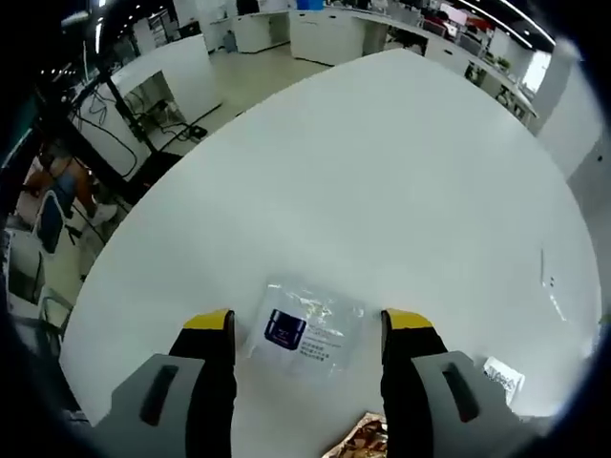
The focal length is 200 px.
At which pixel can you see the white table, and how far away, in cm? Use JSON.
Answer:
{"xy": [401, 173], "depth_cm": 17.5}

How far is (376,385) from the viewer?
3.88 inches

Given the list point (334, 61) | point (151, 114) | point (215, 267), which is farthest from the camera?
point (334, 61)

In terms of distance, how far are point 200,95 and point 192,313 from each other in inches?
70.07

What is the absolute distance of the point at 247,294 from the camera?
0.130 m

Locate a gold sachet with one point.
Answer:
(357, 441)

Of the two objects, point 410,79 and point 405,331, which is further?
point 410,79

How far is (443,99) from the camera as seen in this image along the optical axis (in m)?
0.263

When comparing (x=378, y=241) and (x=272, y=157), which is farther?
(x=272, y=157)

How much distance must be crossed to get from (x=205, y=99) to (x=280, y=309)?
1844mm

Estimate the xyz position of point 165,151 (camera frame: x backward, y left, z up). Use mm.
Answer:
(-1256, 1139, 593)

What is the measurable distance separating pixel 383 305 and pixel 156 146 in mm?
1822

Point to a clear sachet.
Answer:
[306, 328]

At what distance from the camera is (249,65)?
1.954 m

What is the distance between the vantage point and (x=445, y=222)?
152 mm

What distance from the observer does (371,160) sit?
181mm

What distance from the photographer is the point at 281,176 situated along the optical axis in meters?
0.172

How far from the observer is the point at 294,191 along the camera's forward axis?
0.542ft

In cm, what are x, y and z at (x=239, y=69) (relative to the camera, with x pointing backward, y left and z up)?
(-191.0, 87.1, 199.8)

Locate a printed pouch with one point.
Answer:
(501,380)

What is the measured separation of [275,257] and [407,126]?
0.219m
